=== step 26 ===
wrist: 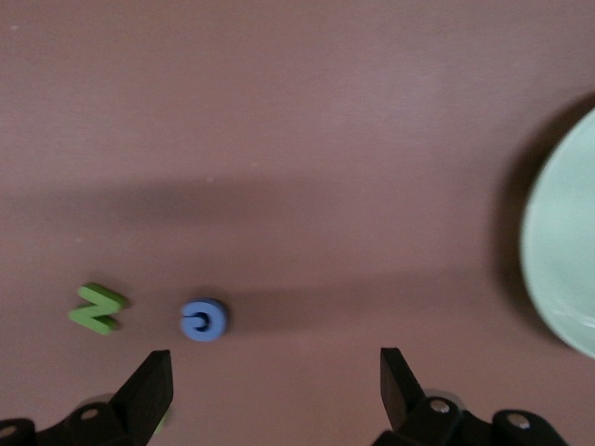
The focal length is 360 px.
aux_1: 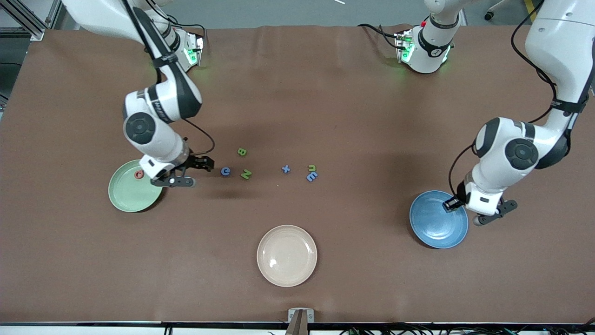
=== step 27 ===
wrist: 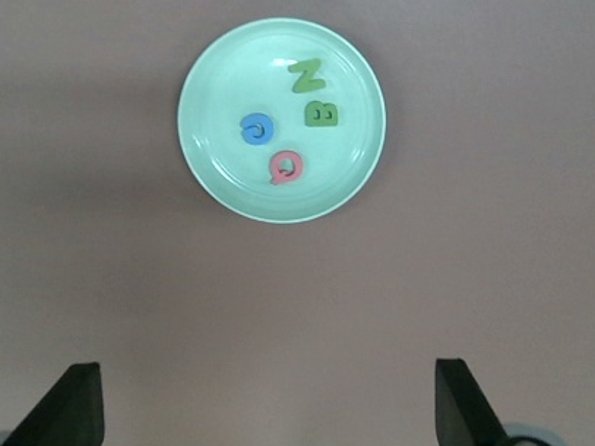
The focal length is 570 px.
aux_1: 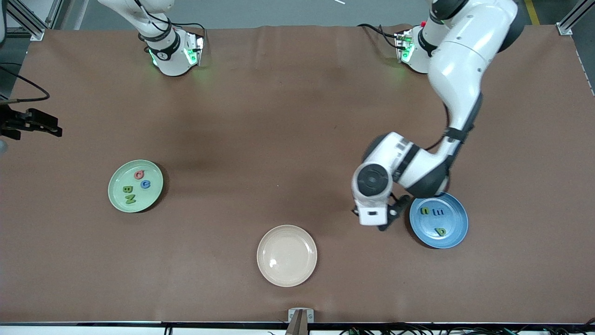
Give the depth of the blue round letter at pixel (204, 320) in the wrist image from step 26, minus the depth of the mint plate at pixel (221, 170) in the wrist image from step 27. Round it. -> -30 cm
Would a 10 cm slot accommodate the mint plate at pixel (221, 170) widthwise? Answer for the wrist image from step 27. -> no
